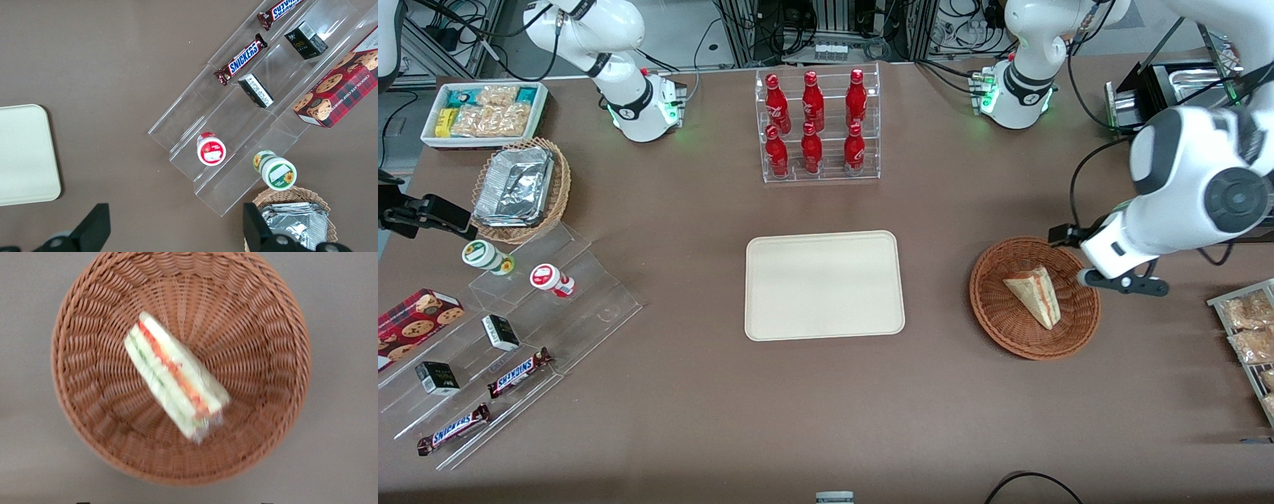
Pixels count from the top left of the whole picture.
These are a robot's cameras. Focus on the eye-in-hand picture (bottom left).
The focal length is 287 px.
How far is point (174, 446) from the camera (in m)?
0.403
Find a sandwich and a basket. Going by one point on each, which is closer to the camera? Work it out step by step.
Sandwich: at (176, 375), depth: about 28.4 cm
Basket: at (271, 426), depth: about 35.8 cm
Compare the depths: 28.4 < 35.8
Answer: sandwich
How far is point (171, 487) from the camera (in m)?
0.448
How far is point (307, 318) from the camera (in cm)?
35.6
